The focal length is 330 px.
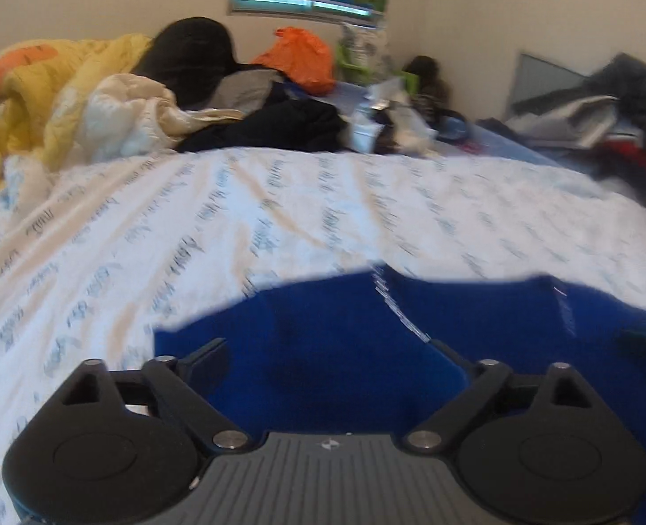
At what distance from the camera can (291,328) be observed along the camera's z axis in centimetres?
21.0

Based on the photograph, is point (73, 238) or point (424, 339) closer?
point (424, 339)

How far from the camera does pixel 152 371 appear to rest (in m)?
0.086

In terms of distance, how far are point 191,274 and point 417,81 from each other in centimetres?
241.4

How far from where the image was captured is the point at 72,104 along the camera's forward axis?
0.411 m

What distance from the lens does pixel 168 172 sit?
0.409m

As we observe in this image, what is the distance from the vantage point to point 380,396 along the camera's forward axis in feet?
0.579

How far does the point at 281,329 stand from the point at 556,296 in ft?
0.843

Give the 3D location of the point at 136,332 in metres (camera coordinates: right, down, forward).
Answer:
(-0.128, 0.048, 0.197)

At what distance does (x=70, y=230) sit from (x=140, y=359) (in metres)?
0.204

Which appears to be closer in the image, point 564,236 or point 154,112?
point 564,236

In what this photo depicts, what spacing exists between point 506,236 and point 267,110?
452 millimetres

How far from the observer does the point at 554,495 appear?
0.036 metres

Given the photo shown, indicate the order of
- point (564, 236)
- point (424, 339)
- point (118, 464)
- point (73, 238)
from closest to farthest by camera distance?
point (118, 464)
point (424, 339)
point (73, 238)
point (564, 236)

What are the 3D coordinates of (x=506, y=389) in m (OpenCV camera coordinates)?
(0.054, 0.037, 0.082)

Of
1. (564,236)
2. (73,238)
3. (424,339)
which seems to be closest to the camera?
(424,339)

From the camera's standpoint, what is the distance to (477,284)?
10.61 inches

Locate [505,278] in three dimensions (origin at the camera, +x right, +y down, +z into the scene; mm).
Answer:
(174, 15, 284)

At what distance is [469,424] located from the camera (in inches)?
2.55

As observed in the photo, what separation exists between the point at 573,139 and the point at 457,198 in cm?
125.5

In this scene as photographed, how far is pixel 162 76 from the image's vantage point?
0.557 metres

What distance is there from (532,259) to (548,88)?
206.8 centimetres

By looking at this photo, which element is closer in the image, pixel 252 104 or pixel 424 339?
pixel 424 339
